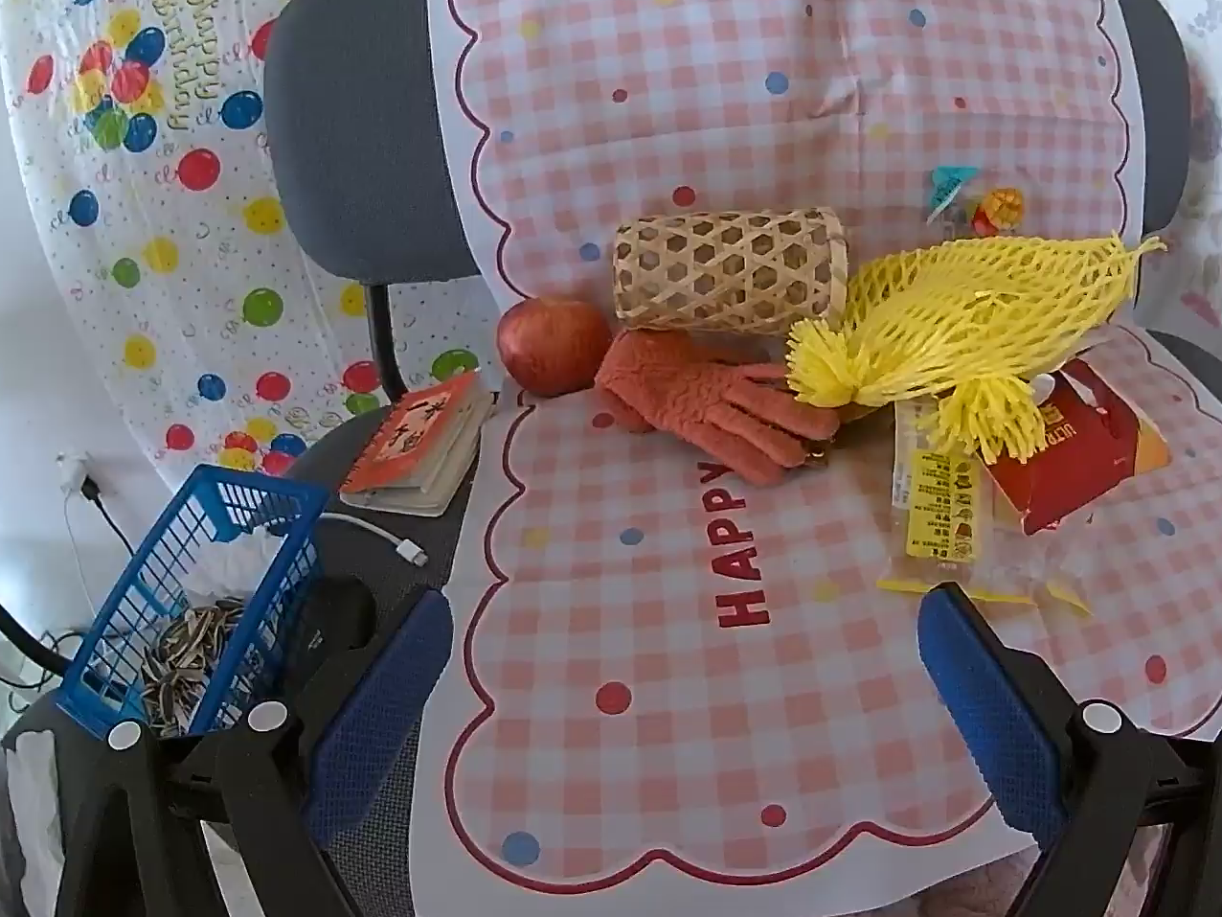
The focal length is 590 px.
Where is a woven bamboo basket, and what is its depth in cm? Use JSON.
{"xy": [706, 269], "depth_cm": 32.8}
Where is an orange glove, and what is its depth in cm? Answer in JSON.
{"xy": [664, 382], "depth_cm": 34.9}
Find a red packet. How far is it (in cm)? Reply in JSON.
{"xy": [1099, 438], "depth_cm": 25.0}
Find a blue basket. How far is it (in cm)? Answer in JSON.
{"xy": [222, 503], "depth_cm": 26.2}
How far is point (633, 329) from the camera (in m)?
0.364
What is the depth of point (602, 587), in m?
0.278
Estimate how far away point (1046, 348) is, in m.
0.232
